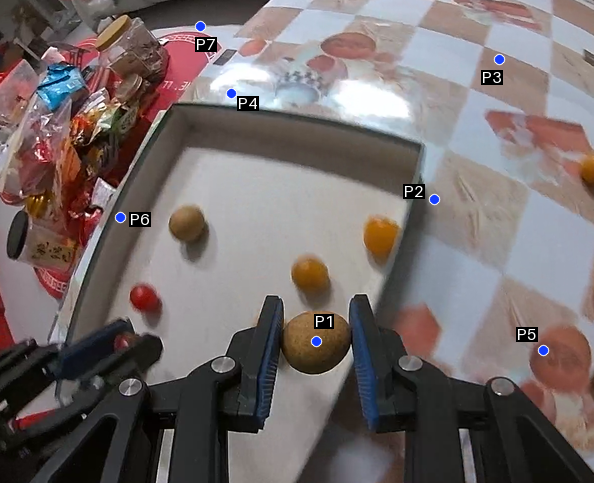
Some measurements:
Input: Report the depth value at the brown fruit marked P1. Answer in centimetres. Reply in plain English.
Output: The z-distance from the camera to the brown fruit marked P1 is 10.9 cm.
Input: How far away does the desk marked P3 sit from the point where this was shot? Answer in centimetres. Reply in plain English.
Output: The range from the camera to the desk marked P3 is 19.3 cm.
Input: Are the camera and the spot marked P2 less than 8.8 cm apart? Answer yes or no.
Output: no
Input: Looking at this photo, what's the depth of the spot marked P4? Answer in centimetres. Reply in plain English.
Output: The depth at the spot marked P4 is 26.7 cm.
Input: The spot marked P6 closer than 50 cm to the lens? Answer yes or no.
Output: yes
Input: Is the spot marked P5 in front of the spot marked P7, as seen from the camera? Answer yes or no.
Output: yes
